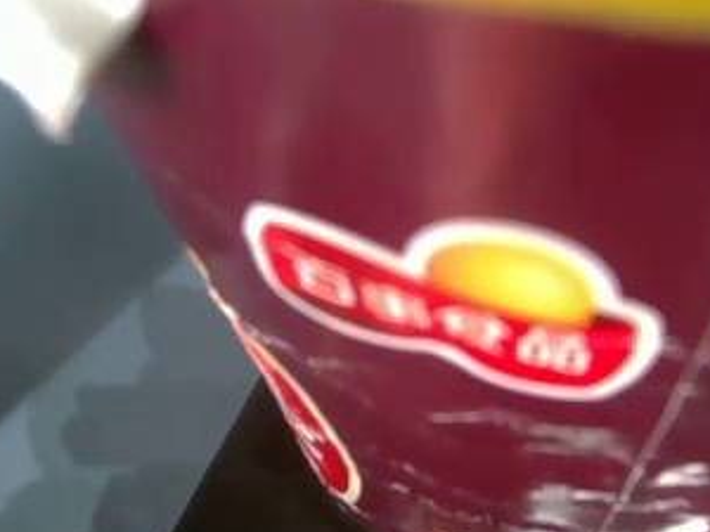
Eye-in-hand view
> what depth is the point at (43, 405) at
0.252 m
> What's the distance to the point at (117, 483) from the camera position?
0.240 m
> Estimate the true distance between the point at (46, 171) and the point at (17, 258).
0.037 m
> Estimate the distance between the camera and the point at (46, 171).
0.296 m
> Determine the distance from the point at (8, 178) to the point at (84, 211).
0.031 m
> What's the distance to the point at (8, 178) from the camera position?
0.295 m
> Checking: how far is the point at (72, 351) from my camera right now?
0.262 m
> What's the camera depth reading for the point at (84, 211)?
0.288 m
